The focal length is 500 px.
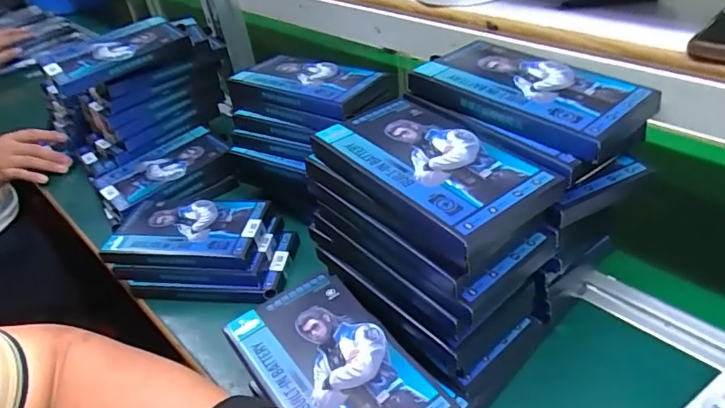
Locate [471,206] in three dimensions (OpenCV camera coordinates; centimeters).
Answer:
(6.9, 0.1, 31.8)

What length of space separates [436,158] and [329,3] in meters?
0.326

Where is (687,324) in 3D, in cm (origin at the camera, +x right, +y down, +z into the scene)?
(29.1, 10.8, 44.8)

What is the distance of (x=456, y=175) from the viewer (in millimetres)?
347

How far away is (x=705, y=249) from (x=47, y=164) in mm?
889

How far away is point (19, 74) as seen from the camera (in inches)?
43.93

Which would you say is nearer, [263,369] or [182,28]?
[263,369]

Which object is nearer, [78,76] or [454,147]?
[454,147]

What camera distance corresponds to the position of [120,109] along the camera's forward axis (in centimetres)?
63.8

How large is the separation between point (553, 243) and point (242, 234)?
31.1cm

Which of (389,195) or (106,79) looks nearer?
(389,195)

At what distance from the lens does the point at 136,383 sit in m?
0.290

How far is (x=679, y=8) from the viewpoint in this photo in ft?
1.435

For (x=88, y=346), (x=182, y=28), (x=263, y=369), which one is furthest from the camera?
(x=182, y=28)

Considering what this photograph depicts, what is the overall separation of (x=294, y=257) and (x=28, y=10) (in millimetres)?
1126

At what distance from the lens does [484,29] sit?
0.466 m

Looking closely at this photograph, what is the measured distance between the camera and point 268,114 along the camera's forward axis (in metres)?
0.571

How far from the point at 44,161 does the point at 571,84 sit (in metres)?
0.726

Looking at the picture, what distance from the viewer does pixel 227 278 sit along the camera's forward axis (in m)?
0.517

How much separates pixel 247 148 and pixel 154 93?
0.172 meters

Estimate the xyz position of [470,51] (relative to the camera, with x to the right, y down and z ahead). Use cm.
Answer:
(9.7, -13.5, 45.1)

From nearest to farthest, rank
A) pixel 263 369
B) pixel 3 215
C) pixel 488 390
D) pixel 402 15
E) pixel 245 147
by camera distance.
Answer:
pixel 263 369 < pixel 488 390 < pixel 402 15 < pixel 245 147 < pixel 3 215

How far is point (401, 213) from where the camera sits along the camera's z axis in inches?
13.59
